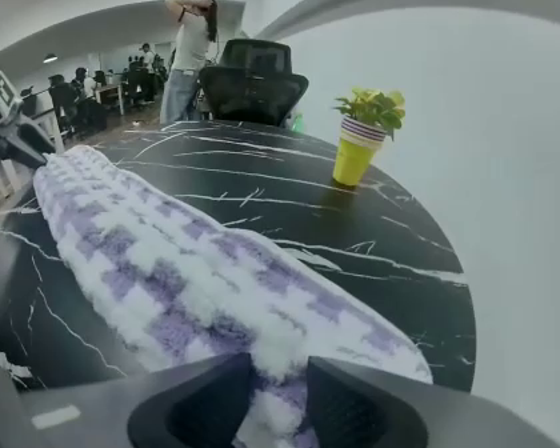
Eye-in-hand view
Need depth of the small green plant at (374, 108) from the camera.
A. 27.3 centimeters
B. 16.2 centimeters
A.

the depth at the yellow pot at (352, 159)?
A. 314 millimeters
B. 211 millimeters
A.

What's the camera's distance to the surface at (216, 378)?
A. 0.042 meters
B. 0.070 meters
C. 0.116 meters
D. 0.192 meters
B.

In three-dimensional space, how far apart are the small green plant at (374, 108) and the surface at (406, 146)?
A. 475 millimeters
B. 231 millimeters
A.

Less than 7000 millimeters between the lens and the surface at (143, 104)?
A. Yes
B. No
A.

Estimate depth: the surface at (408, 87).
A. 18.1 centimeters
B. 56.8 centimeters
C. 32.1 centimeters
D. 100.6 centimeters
B.

